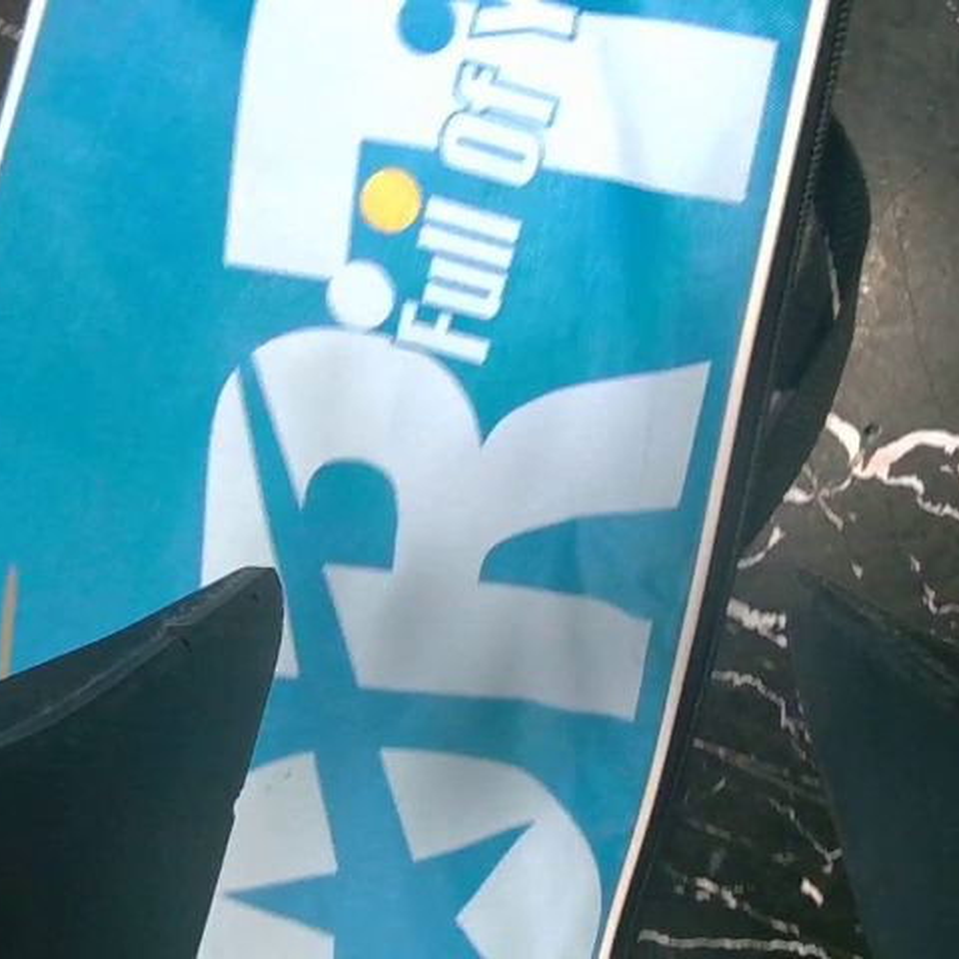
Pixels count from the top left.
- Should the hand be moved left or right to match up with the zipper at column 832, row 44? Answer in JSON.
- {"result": "right"}
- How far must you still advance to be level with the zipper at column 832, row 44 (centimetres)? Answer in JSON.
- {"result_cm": 7.9}
